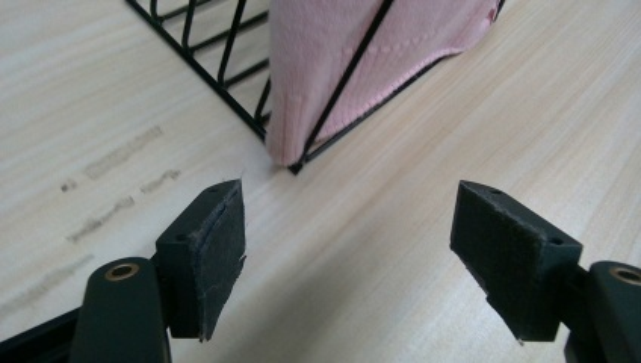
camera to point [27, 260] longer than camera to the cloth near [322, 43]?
yes
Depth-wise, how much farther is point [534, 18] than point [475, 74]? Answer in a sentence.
The distance from the camera to point [534, 18] exceeds that to point [475, 74] by 3.2 cm.
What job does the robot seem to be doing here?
Probably handling the pink fabric or its wire holder
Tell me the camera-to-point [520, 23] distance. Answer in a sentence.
The estimated depth of point [520, 23] from the camera is 23.6 cm.
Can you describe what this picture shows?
Two black gripper fingers are held open above a light wood-grain surface, facing a black wire basket or rack with pink knitted fabric in it.
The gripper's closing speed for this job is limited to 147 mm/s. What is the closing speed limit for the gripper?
The gripper's closing speed is limited to 147 mm/s.
